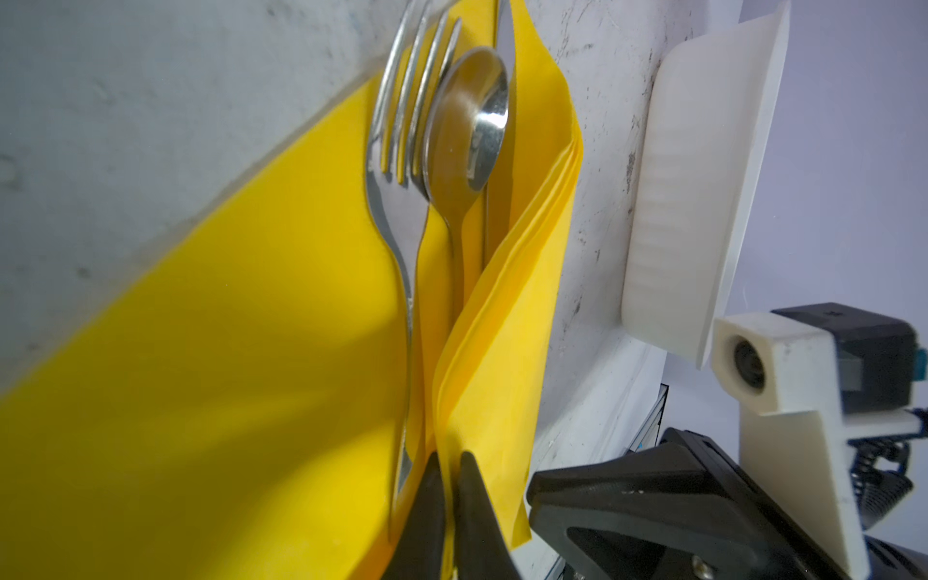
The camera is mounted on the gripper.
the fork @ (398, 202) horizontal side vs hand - left
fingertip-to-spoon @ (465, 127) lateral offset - right by 0.4 cm
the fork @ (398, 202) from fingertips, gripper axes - left by 1.6 cm; up by 6.5 cm; forward by 3.5 cm
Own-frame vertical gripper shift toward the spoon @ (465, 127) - up
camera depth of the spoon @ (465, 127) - 9.5 cm
